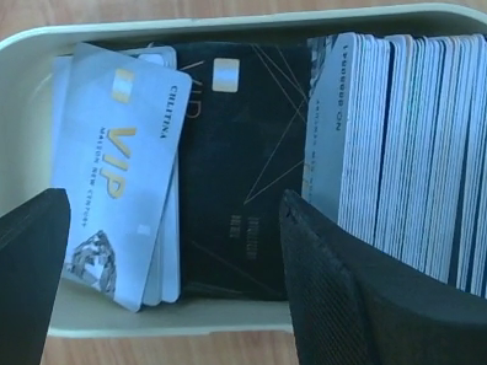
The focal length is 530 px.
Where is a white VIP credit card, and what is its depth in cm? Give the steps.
Position in the image: (127, 97)
Edge pixels: (83, 282), (134, 58)
Size in pixels = sqrt((134 - 83)^2 + (282 - 58)^2) = 230 px
Actual size: about 8.5 cm
Distance from the camera = focal length * actual size / size in pixels = 530 * 8.5 / 230 = 19.6 cm
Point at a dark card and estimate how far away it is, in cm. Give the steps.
Position in the image: (242, 138)
Edge pixels: (241, 43), (241, 296)
Size in pixels = 296 - 43 = 253 px
Actual size: about 8.7 cm
Distance from the camera = focal length * actual size / size in pixels = 530 * 8.7 / 253 = 18.2 cm
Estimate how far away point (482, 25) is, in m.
0.158
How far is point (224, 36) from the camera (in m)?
0.175
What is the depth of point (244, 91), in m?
0.176
